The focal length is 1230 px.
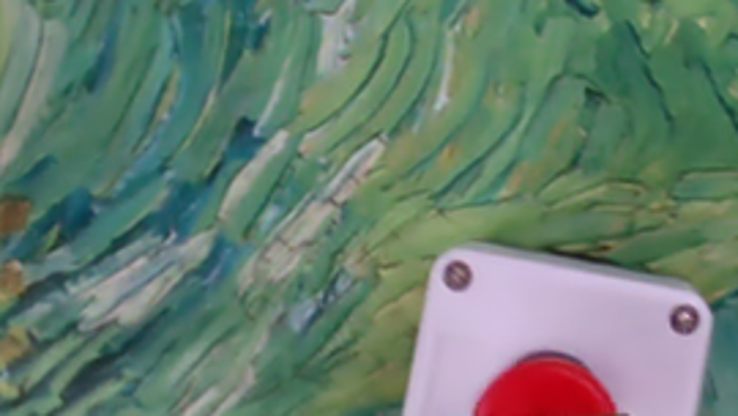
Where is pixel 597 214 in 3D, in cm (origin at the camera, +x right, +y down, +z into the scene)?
(6.9, 0.2, 37.2)

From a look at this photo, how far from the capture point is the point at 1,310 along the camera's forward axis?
16.11 inches

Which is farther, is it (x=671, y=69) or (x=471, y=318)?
(x=671, y=69)

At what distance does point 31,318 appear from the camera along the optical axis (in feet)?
1.337

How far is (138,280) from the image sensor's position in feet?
1.315

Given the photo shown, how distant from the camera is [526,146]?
0.376 meters

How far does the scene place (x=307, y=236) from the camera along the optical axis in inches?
15.33

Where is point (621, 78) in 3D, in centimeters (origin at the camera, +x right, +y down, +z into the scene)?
(7.7, -3.9, 36.9)

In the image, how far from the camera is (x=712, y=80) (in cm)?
36.4

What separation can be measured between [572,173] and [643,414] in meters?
0.093

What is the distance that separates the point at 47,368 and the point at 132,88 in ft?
0.296

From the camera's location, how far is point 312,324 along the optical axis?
1.279ft

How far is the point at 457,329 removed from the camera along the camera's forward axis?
1.023ft

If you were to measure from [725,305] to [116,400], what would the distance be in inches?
7.49

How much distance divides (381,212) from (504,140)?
0.144 feet

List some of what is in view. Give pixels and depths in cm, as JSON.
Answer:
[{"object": "red cap", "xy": [545, 395], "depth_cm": 27.7}]

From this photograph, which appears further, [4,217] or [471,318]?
[4,217]
